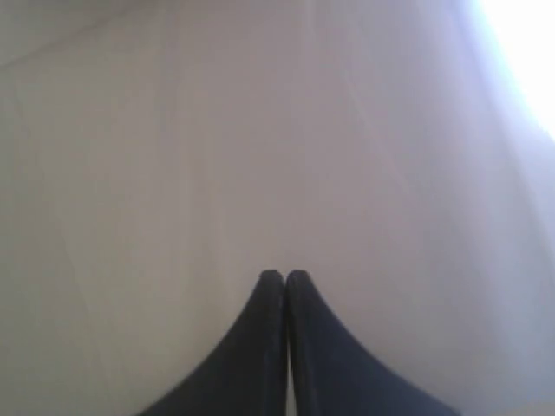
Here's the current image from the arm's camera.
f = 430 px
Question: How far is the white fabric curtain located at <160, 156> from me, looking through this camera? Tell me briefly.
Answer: Close to 79.8 cm.

